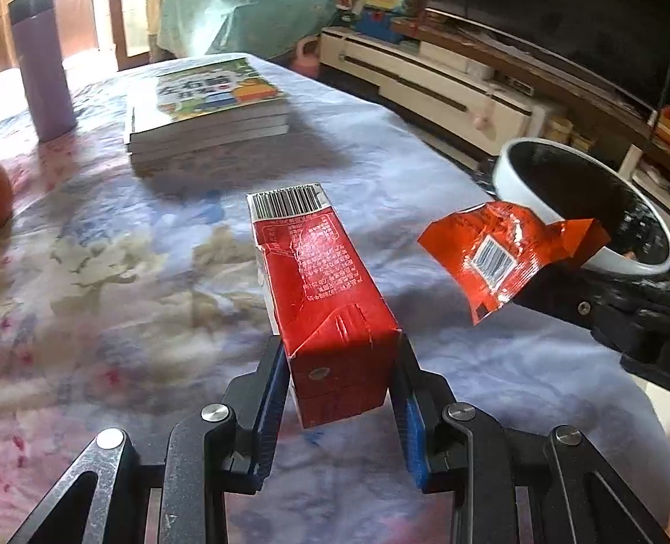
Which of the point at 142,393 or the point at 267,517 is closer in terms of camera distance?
the point at 267,517

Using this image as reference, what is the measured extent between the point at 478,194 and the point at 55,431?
1.087 feet

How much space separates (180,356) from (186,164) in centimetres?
18.9

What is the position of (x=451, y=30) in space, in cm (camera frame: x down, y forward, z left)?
(-97.5, 117.4, -47.4)

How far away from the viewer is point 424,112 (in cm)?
131.7

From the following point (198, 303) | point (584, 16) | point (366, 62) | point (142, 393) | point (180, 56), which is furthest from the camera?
point (180, 56)

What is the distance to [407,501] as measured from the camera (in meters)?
0.133

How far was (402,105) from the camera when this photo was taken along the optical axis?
54.71 inches

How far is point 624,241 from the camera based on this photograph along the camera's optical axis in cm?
30.3

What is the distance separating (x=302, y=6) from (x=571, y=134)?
1.343 metres

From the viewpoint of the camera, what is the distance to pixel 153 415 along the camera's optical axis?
0.149 meters

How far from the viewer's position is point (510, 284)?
0.124m

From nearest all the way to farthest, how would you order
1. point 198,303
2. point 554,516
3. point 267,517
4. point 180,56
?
1. point 554,516
2. point 267,517
3. point 198,303
4. point 180,56

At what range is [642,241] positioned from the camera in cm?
27.8

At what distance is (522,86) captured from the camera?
3.508ft

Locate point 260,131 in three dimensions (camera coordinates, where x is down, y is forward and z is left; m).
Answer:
(-0.132, 0.317, 0.070)

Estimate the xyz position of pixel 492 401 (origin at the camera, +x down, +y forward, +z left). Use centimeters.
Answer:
(6.7, 16.4, -7.9)

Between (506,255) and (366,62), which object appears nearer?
(506,255)

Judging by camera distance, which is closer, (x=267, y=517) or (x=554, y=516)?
(x=554, y=516)

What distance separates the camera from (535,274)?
119 mm

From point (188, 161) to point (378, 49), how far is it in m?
1.376

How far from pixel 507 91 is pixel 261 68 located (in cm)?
99.5

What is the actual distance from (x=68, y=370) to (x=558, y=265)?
9.51 inches
